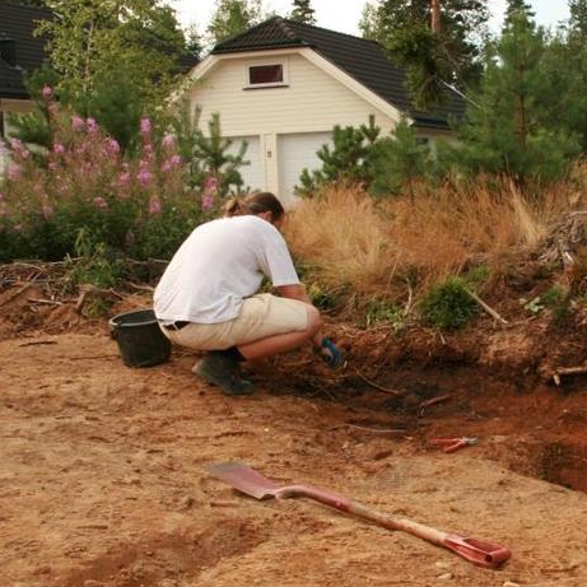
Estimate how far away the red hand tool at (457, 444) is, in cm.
586.7
